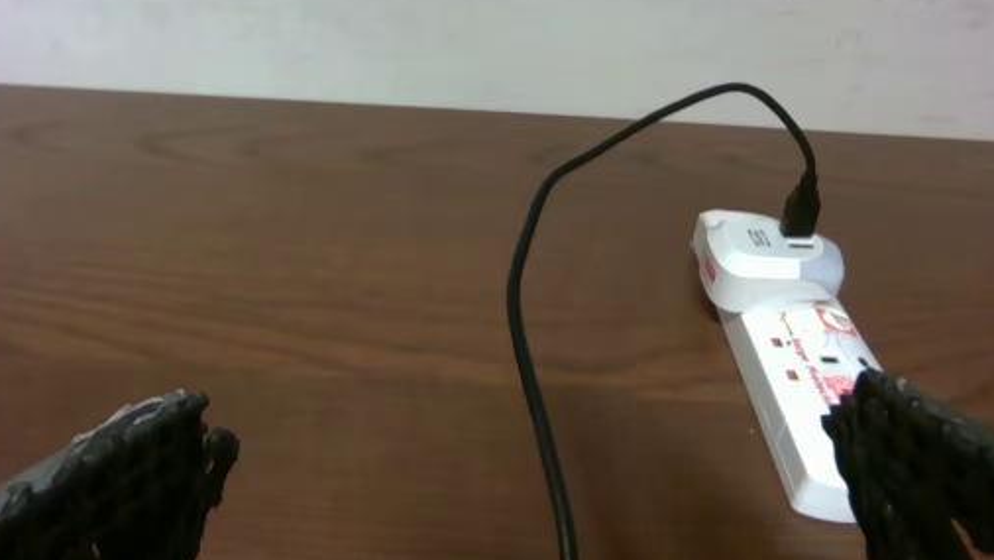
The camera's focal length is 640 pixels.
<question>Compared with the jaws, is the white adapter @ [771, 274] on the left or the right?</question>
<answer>Right</answer>
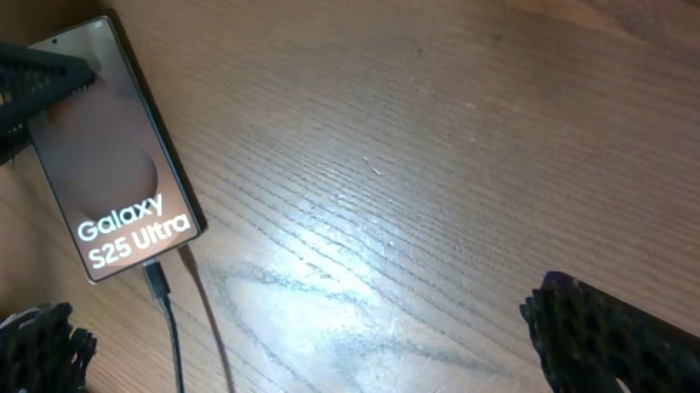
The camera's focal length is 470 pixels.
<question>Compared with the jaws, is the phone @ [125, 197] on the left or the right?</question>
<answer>Left</answer>
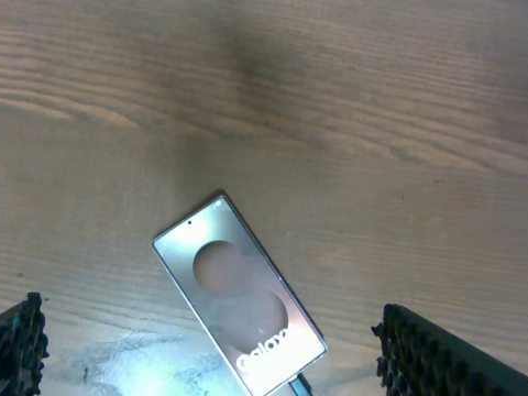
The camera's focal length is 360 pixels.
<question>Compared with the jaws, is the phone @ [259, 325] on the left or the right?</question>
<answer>Right</answer>
